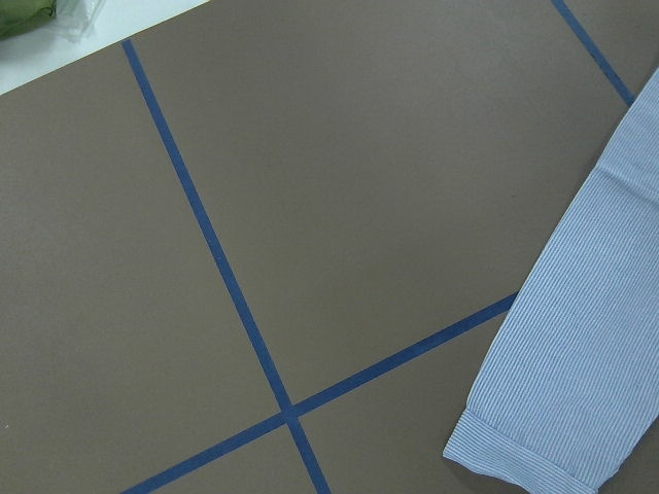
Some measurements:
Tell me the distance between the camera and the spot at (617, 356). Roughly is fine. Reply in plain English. 384 millimeters, roughly.
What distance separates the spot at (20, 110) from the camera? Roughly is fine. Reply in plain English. Maybe 469 millimeters.
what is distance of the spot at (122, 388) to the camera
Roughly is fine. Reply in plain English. Depth: 399 millimeters.
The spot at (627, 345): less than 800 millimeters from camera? yes
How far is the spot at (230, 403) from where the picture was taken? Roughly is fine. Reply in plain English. About 391 millimeters from the camera.
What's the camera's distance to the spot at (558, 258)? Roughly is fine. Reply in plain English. 406 millimeters, roughly.
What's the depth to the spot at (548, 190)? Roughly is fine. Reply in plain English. It's 422 millimeters away.
